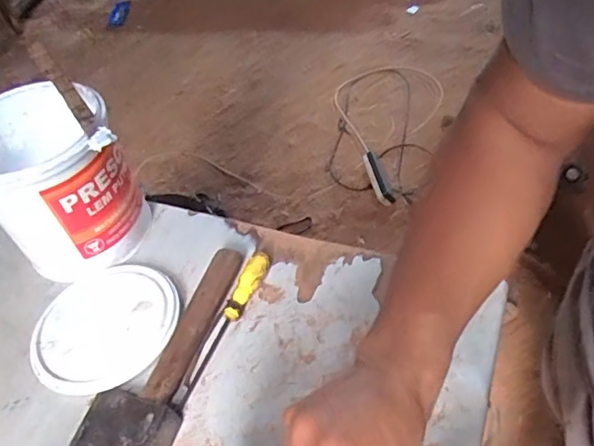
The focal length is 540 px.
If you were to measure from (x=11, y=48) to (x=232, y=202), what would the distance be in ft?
5.020

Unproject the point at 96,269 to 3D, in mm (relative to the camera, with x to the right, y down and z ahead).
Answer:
(-262, 62, 704)

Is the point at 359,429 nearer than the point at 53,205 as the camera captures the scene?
Yes

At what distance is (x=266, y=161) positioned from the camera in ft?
6.120

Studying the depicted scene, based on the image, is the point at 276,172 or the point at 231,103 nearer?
the point at 276,172

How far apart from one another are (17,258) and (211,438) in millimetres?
404

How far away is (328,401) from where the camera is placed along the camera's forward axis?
0.341m

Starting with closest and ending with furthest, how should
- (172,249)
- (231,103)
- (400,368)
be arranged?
(400,368) → (172,249) → (231,103)

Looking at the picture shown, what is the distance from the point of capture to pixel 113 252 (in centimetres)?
71.7

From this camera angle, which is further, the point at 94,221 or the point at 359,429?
the point at 94,221

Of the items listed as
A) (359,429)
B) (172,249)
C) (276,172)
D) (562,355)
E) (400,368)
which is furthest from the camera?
(276,172)

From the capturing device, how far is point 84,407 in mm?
589

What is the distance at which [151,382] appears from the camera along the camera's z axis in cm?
57.6

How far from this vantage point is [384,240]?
5.118ft

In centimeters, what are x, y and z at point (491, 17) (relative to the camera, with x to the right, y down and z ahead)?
(72.9, -76.9, 202.5)

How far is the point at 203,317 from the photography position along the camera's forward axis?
24.65 inches

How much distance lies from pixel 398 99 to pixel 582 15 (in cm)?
166.2

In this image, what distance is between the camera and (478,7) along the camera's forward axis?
2.107 m

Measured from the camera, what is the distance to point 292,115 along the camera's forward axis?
1.968 m

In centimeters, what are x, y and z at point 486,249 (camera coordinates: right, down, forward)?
(14.5, 2.0, 40.8)

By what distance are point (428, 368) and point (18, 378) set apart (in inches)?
19.27

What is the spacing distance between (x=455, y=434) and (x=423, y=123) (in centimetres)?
141.5

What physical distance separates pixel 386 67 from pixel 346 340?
5.291 feet
